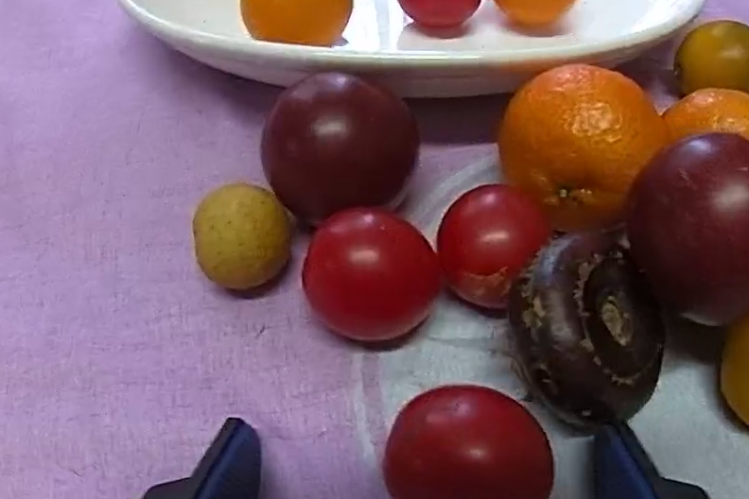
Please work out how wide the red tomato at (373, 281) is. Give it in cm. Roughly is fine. The red tomato at (373, 281): about 3 cm.
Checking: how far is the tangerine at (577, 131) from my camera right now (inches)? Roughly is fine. The camera is 5 in from the tangerine at (577, 131).
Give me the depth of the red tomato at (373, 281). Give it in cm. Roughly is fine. 12 cm from the camera.
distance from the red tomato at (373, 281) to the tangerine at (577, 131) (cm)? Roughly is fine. 6 cm or so.
